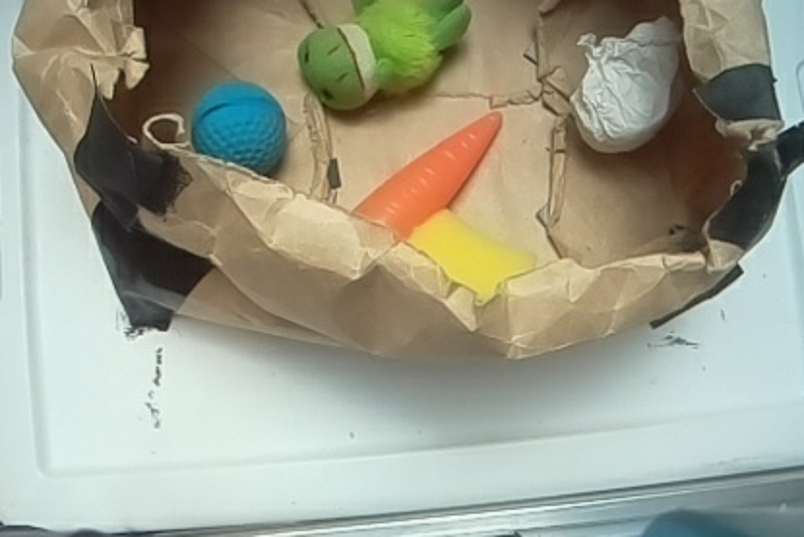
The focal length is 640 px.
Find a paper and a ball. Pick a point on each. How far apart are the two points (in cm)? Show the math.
Paper: pixel (626, 86), depth ≈ 25.4 cm
Ball: pixel (243, 123), depth ≈ 27.0 cm
Offset across the image ≈ 15.8 cm
Depth offset = 27.0 - 25.4 = 1.6 cm
Distance = √(offset across the image² + depth offset²) = √(15.8² + 1.6²) = 15.9 cm
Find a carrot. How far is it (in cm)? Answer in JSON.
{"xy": [431, 173], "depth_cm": 29.1}
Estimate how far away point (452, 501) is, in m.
0.293
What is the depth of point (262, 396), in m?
0.295
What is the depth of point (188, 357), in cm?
29.6
